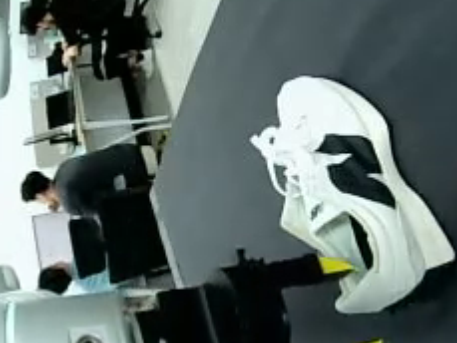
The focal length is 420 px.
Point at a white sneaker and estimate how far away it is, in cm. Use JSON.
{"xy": [350, 204], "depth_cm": 37.7}
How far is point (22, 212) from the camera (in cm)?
323.1
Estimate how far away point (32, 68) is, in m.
3.725
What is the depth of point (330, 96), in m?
0.429
